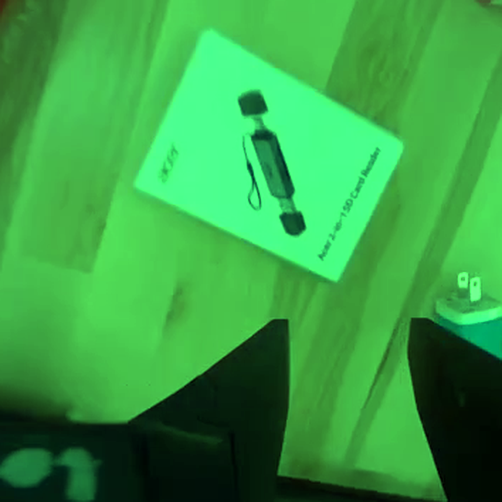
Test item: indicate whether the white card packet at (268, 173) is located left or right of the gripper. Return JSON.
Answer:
{"estimate": "left"}
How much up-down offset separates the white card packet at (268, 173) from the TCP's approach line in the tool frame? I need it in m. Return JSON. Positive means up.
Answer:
{"up_m": 0.016}
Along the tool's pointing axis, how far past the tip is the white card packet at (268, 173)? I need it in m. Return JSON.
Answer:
{"estimate_m": 0.142}
